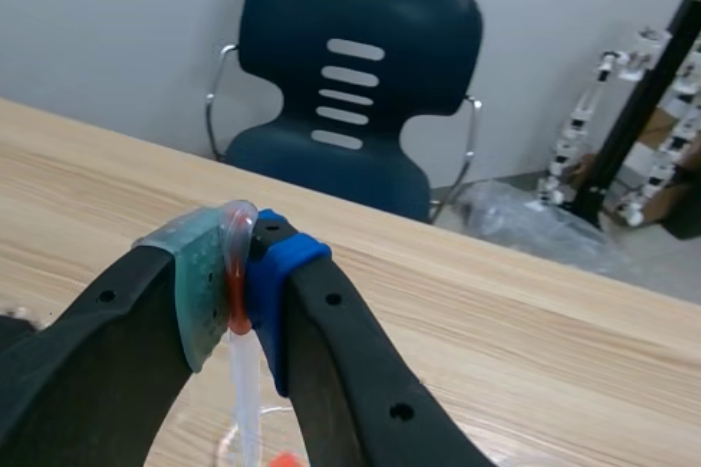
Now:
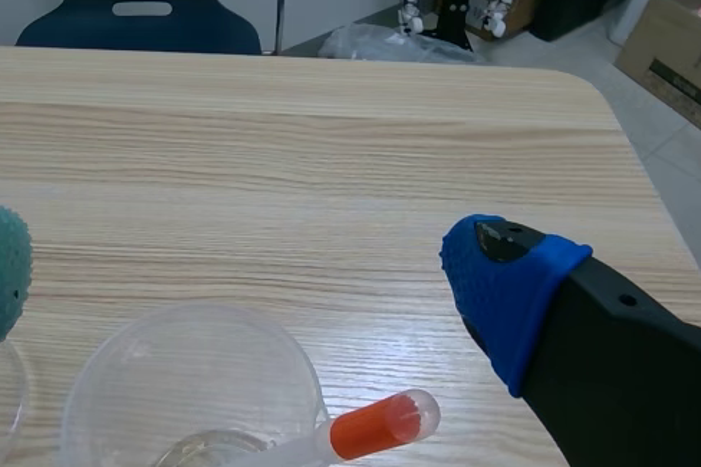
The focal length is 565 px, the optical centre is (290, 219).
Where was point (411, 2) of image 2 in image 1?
[554, 175]
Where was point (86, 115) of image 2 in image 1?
[371, 262]
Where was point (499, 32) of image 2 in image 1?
[634, 222]
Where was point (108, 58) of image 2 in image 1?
[382, 217]
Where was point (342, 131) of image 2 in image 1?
[564, 326]
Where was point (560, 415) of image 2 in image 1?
on the gripper
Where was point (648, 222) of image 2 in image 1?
out of view
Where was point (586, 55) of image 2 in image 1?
out of view
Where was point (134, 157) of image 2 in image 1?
[408, 306]
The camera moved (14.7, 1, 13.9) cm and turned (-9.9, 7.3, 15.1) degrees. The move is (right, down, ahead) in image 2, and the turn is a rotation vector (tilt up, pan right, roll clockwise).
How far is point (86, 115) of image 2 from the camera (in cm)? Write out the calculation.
In image 1: (371, 262)
Lens distortion: small
With the camera's turn undone = (371, 262) rotated by (9.9, -7.3, -15.1) degrees = (295, 152)
Shift in x = 295 - 86 = 209 px
Pixels from centre = 295 - 290 = 5 px
Depth = (focal length * move right - pixels from centre * move ahead) / shift = (565 * 14.7 - 5 * 13.9) / 209 = (8305.5 - 69.5) / 209 = 8236 / 209 = 39.4 cm
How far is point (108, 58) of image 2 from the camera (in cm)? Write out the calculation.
In image 1: (382, 217)
Lens distortion: small
With the camera's turn undone = (382, 217) rotated by (9.9, -7.3, -15.1) degrees = (294, 105)
Shift in x = 294 - 108 = 186 px
Pixels from centre = 294 - 290 = 4 px
Depth = (focal length * move right - pixels from centre * move ahead) / shift = (565 * 14.7 - 4 * 13.9) / 186 = (8305.5 - 55.6) / 186 = 8249.9 / 186 = 44.4 cm
